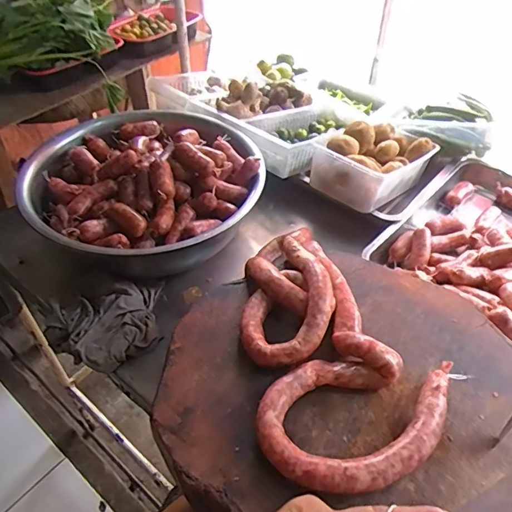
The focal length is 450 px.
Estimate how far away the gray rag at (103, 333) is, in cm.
63.3
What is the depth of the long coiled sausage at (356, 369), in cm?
50.3
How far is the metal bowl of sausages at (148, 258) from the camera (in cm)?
72.8
